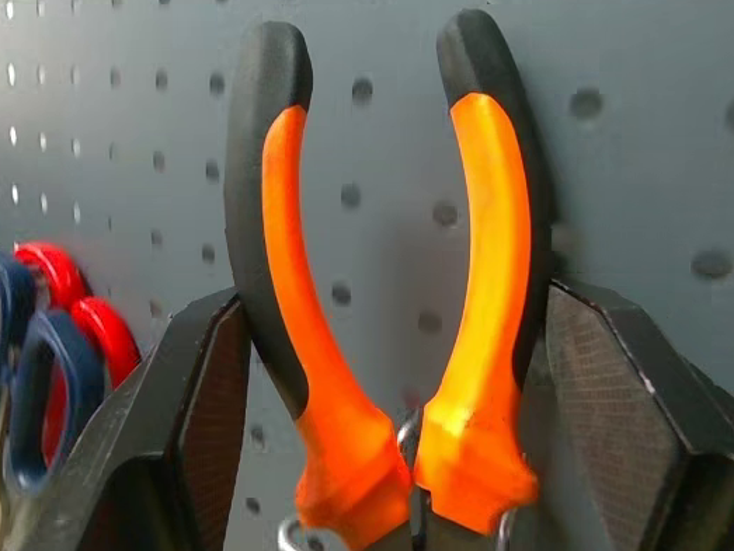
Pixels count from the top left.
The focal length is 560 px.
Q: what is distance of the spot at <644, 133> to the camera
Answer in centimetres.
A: Approximately 9.7 cm.
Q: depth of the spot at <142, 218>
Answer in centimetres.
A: Roughly 17.2 cm from the viewpoint.
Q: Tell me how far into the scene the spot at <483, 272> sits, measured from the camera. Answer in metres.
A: The depth is 0.092 m.
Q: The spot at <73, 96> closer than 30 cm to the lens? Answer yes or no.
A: yes
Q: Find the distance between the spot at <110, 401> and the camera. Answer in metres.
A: It's 0.068 m away.
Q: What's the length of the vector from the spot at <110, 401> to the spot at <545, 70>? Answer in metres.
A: Roughly 0.092 m in a straight line.
